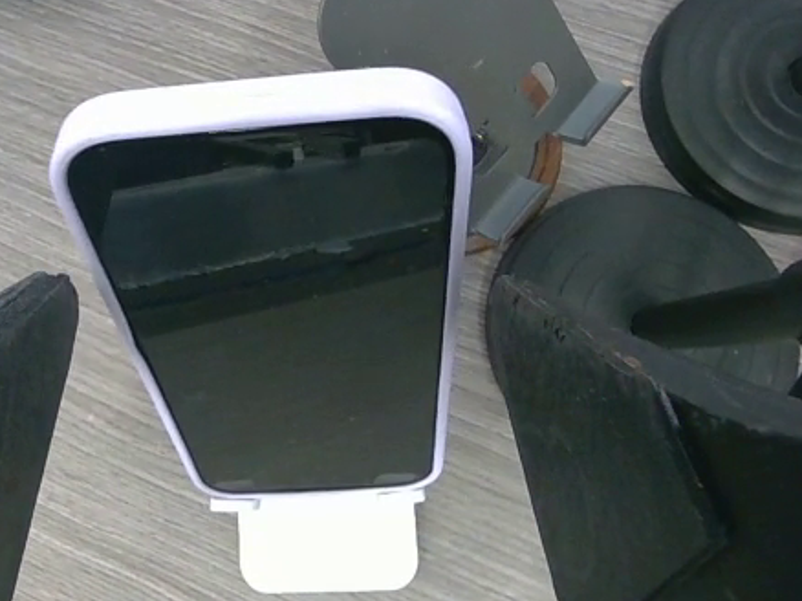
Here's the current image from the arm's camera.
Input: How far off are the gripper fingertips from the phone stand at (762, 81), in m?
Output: 0.230 m.
